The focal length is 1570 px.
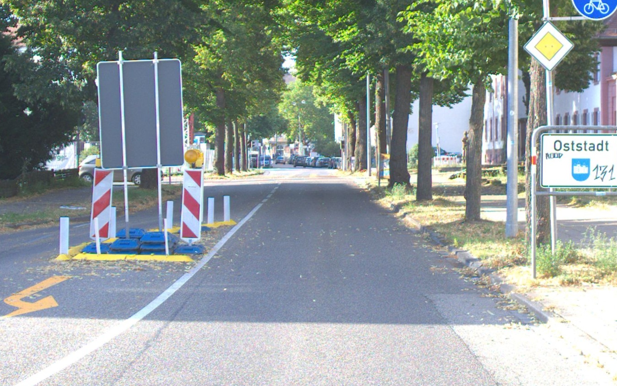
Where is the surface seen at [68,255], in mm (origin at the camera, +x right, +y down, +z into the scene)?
(-3421, 891, 22441)

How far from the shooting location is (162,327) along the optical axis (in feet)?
45.6

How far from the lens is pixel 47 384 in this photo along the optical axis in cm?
1049

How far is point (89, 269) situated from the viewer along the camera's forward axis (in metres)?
20.0

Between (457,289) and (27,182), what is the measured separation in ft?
104

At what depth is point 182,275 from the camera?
767 inches

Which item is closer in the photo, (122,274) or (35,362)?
(35,362)

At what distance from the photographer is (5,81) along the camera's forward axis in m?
53.6

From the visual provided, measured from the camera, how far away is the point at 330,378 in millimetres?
10915

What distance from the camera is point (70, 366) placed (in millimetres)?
11306

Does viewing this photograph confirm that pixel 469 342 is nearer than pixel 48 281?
Yes

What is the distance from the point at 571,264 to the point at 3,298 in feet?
22.6

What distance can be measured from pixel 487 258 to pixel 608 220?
880cm

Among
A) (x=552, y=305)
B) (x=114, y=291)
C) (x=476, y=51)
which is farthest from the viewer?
(x=476, y=51)

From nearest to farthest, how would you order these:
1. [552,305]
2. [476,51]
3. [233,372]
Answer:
[233,372] → [552,305] → [476,51]

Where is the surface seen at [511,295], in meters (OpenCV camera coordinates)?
(2.22, 1.11, 17.12)

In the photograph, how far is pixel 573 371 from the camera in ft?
37.9

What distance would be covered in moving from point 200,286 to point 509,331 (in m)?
5.19

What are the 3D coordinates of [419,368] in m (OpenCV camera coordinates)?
(0.81, 1.27, 11.49)

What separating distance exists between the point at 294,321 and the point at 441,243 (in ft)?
38.5

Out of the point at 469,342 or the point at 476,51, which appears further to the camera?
the point at 476,51

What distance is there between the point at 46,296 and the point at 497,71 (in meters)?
14.4

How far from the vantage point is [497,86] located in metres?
29.8
